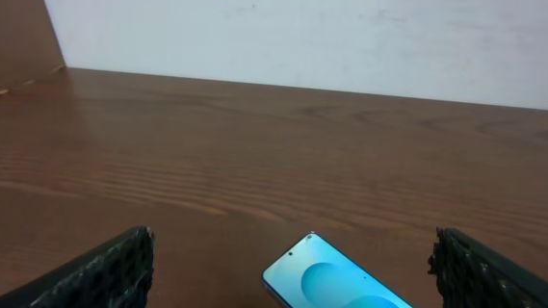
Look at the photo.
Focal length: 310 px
alignment offset from the gripper axis to the phone: right 19 mm and down 147 mm
the phone along-axis offset from the fingertips: 108 mm
